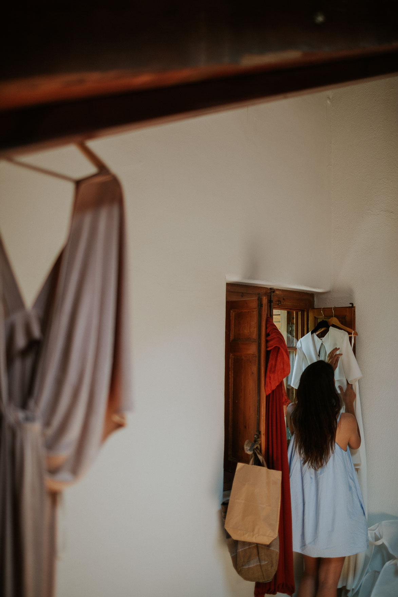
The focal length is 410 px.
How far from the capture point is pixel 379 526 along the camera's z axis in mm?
2680

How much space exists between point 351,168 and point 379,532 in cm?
254

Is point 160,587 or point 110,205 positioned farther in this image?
point 160,587

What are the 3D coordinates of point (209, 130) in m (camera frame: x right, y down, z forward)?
(0.06, -0.98, 2.41)

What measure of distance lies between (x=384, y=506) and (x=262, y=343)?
1.50 metres

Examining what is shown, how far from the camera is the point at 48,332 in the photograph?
2.66 ft

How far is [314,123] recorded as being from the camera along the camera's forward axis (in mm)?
3133

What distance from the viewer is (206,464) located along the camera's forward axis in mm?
2285

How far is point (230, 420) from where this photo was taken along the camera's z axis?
262cm

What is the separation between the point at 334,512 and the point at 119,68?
2.56m

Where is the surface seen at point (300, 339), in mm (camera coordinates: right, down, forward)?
(743, 299, 3016)

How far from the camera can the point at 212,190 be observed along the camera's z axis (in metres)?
2.41

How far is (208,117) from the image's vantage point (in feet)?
7.94

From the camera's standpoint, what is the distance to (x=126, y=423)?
32.0 inches

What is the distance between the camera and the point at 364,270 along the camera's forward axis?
9.87 ft

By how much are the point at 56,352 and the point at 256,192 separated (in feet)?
7.01

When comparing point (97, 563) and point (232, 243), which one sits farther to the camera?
point (232, 243)

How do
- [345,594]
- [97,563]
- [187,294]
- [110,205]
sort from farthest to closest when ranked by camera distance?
[345,594], [187,294], [97,563], [110,205]

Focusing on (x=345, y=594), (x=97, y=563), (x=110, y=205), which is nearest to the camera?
(x=110, y=205)

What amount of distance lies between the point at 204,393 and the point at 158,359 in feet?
1.22

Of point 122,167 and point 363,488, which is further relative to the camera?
point 363,488

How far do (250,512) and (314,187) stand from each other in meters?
2.26

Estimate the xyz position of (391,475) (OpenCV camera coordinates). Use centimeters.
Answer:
(129, 119, 277)
